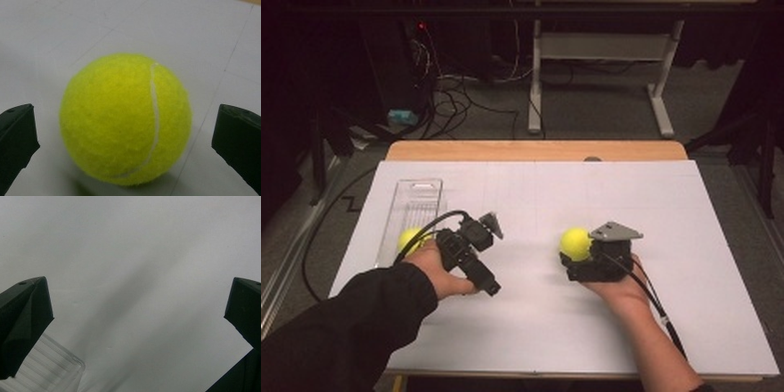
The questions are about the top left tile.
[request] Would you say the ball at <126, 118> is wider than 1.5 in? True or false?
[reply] True.
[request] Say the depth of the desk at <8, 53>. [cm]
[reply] Close to 19 cm.
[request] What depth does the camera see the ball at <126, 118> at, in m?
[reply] About 0.07 m.
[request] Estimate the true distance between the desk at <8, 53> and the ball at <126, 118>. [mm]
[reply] Somewhere around 164 mm.
